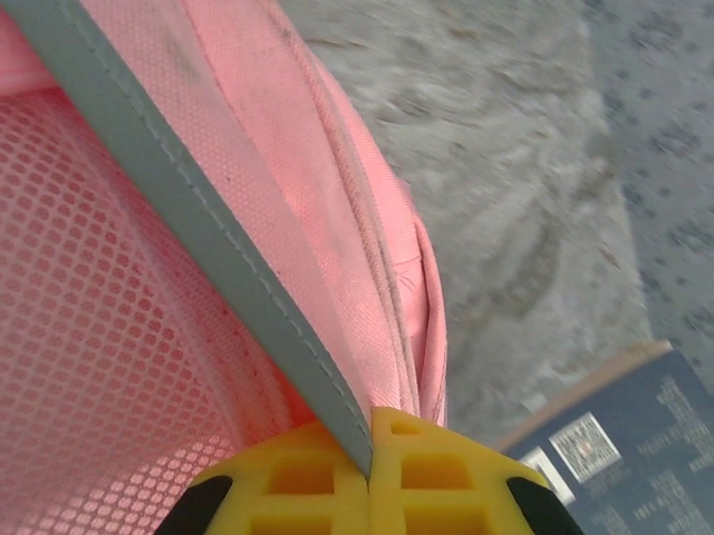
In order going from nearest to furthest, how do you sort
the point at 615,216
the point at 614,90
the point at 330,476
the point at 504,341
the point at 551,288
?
1. the point at 330,476
2. the point at 504,341
3. the point at 551,288
4. the point at 615,216
5. the point at 614,90

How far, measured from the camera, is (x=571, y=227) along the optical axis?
1.383 feet

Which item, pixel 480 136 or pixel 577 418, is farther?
pixel 480 136

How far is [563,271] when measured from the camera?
41.4 cm

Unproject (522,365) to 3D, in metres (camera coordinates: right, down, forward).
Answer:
(0.139, 0.084, 0.379)

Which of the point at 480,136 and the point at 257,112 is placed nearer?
the point at 257,112

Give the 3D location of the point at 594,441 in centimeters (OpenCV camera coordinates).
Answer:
(11.5, 8.7, 21.6)

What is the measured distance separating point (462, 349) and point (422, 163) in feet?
0.472

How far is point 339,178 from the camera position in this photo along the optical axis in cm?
12.4

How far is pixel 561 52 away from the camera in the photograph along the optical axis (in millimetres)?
412

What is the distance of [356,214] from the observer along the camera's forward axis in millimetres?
126

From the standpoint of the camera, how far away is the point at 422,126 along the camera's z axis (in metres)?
0.313

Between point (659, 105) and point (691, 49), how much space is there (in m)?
0.057

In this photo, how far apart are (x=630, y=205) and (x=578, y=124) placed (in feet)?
0.590

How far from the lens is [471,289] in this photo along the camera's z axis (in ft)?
1.124

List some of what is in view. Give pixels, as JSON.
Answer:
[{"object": "student bag", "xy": [279, 167]}]

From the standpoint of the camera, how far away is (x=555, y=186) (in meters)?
0.405

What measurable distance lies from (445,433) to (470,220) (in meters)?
0.281
